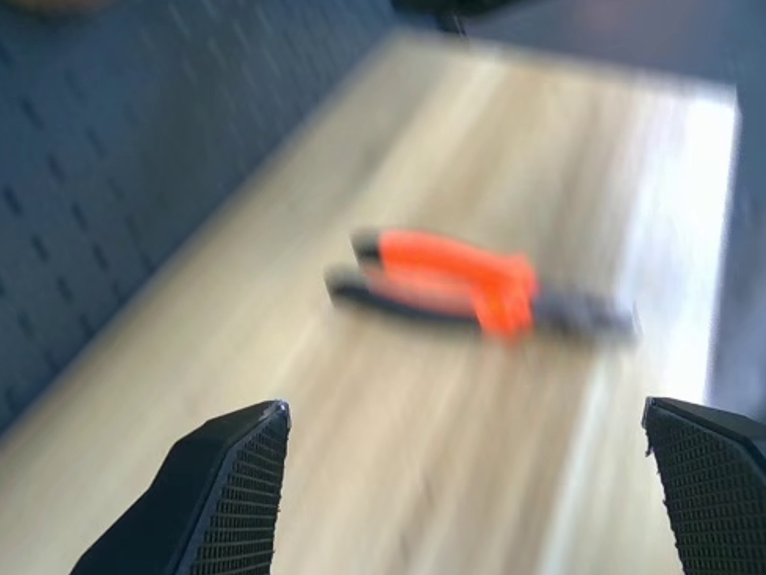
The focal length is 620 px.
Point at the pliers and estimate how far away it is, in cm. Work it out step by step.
Location: (416, 274)
Opposite edges: (360, 263), (636, 321)
Span in the image = √((636 - 360)² + (321 - 263)²) = 282 px
Physical span ≈ 15.3 cm
Depth = focal length × physical span / span in the image = 620 × 15.3 / 282 = 33.6 cm
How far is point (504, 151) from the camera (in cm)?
43.3
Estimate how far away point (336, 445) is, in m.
0.278
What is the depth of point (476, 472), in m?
0.270
